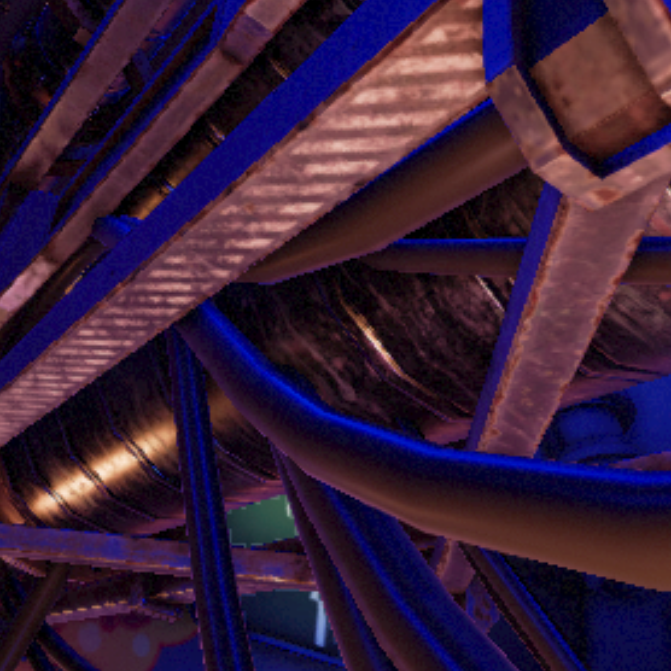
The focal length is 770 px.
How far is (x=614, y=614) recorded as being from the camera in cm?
2647

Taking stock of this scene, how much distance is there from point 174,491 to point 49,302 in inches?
57.1

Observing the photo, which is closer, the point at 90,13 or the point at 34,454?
the point at 34,454

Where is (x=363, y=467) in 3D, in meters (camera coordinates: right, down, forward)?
(0.03, 0.21, 1.25)

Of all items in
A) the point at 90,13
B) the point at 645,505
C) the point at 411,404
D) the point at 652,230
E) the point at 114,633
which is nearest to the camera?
the point at 645,505

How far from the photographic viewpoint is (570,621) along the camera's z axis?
2646cm

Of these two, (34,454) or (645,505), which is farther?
(34,454)

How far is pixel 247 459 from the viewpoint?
3.17 meters

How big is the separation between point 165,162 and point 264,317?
1757 millimetres

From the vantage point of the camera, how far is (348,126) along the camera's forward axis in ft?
4.72

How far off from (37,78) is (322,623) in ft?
52.5

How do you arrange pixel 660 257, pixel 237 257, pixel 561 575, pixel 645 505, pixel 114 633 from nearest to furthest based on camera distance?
1. pixel 645 505
2. pixel 660 257
3. pixel 237 257
4. pixel 114 633
5. pixel 561 575

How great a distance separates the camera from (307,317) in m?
2.54

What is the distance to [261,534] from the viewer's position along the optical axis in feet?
60.9

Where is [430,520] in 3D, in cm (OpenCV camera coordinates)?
(12, 26, 113)

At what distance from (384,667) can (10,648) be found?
11.7 feet

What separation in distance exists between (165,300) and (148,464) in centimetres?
171

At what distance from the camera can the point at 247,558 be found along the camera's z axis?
11.3 ft

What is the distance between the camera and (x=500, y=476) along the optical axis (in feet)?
3.43

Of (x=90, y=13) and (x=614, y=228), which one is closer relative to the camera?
(x=614, y=228)

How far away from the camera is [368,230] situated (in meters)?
1.85

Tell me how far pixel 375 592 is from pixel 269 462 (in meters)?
1.34

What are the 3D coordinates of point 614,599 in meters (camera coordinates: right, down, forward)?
(8.42, 8.44, 26.71)
